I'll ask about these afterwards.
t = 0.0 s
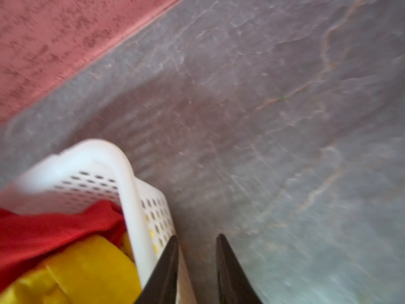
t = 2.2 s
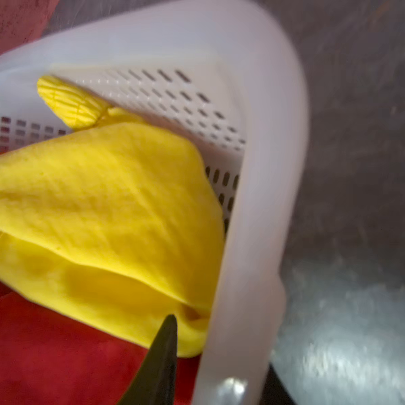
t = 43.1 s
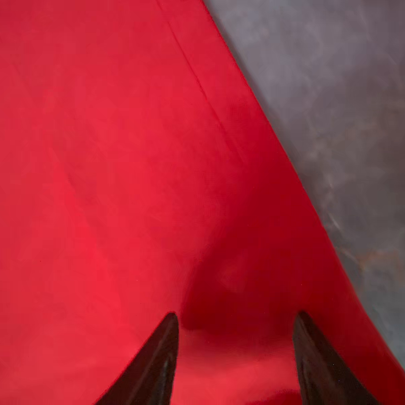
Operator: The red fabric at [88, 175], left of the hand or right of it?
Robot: left
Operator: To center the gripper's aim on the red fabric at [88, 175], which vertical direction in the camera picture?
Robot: up
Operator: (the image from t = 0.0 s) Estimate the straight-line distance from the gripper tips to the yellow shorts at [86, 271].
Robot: about 11.0 cm
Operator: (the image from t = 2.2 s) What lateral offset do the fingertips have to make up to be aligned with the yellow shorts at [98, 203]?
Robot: left: 5.6 cm
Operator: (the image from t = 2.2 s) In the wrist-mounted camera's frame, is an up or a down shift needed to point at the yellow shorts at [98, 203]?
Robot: up
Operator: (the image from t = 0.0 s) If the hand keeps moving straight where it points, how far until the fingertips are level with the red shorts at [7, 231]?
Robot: about 2.0 cm
